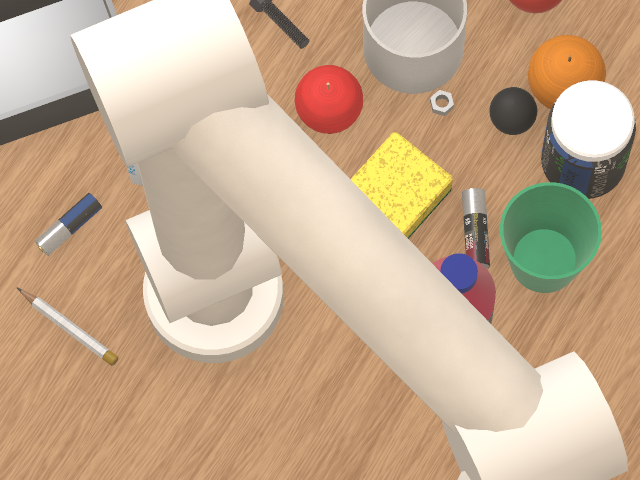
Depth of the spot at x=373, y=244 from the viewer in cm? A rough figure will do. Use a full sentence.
Seen from the camera, the spot at x=373, y=244 lies at a depth of 163 centimetres.

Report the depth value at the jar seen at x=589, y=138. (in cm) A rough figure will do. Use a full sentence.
The distance from the camera to the jar seen at x=589, y=138 is 209 centimetres.

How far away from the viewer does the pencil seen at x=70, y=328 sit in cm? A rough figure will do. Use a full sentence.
The z-distance from the camera to the pencil seen at x=70, y=328 is 216 centimetres.

